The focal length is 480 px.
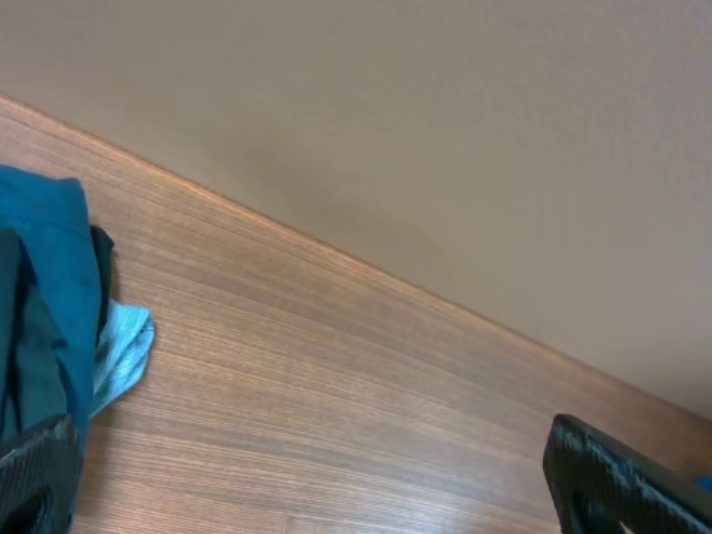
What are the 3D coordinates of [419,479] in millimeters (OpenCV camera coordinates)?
(63, 217, 496)

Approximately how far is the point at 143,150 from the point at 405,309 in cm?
33.8

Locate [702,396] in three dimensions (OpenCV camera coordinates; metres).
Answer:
(0.542, 0.204, 0.796)

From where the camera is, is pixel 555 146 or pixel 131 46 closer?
pixel 131 46

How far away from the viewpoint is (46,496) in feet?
0.26

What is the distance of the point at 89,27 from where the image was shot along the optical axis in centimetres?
33.6

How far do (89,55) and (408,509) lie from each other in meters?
0.49

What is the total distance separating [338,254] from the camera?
21.95 inches

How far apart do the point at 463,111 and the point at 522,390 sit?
1.363 ft

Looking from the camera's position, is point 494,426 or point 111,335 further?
point 494,426

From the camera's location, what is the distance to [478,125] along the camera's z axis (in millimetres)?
378

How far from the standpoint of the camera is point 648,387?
31.33 inches

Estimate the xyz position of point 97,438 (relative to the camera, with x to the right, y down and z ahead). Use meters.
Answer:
(-0.195, 0.129, 0.345)

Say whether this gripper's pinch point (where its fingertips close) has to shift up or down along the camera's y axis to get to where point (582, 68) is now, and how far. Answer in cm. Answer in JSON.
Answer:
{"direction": "up", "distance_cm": 16.4}

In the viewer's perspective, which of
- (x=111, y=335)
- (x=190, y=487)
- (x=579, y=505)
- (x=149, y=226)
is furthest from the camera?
(x=149, y=226)

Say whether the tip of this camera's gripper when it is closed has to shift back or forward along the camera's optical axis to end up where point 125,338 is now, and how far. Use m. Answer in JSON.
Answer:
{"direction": "forward", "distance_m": 0.253}

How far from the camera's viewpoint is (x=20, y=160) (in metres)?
0.39

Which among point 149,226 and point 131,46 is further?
point 149,226

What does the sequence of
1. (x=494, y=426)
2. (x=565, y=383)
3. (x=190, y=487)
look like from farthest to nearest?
(x=565, y=383)
(x=494, y=426)
(x=190, y=487)

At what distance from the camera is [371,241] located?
0.53m

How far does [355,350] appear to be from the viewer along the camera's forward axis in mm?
516

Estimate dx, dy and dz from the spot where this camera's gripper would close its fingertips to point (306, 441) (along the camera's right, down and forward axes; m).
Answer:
(-0.038, 0.128, 0.348)

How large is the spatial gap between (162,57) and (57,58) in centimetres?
9.2

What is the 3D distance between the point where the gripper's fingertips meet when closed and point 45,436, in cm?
4.8

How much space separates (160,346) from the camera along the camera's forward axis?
0.40 m

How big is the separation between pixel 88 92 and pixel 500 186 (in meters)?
0.37

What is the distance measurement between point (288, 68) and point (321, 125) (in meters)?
0.06
